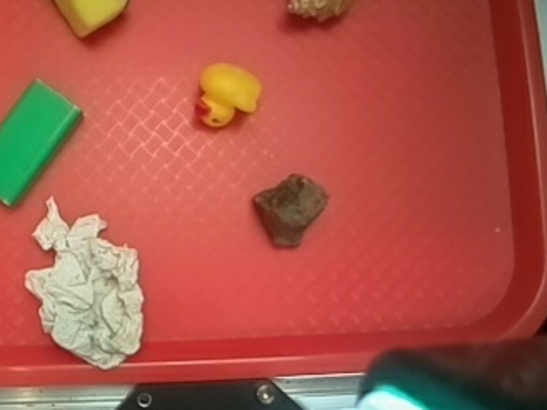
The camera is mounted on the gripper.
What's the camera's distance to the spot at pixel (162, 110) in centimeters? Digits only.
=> 27.9
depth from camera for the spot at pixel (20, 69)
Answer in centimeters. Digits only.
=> 26.5
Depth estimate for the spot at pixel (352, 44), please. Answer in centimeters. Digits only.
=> 30.5
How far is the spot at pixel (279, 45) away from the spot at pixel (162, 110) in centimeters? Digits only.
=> 7.0
